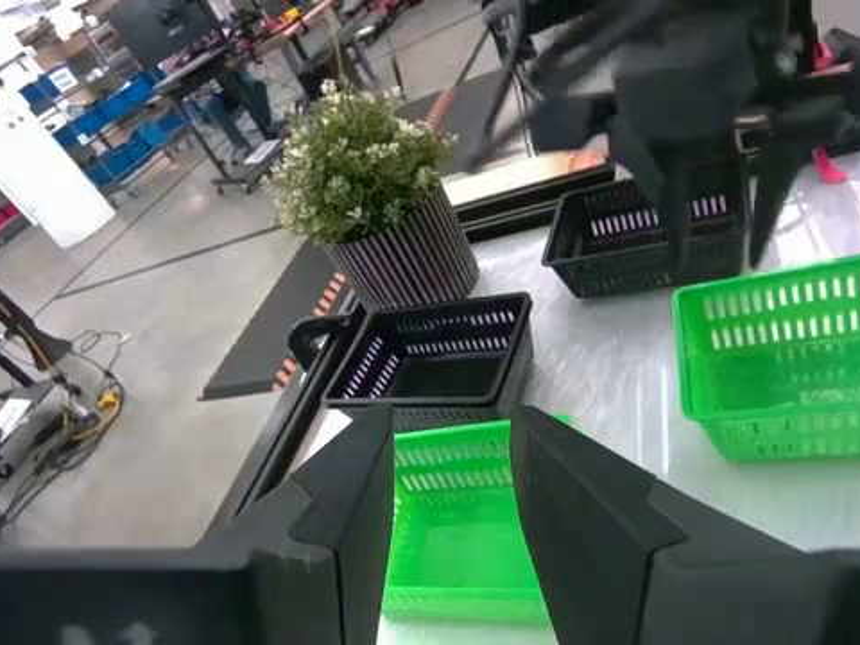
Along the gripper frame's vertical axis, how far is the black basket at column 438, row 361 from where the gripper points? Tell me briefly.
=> Move 6.0 inches down.
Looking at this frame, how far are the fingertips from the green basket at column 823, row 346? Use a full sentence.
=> Measured at the fingertips, my distance to the green basket at column 823, row 346 is 14.3 inches.
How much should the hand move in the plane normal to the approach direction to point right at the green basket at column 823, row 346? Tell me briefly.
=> Shift 10.1 inches right and 3.2 inches down.
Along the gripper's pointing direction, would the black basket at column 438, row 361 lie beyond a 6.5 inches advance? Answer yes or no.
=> Yes
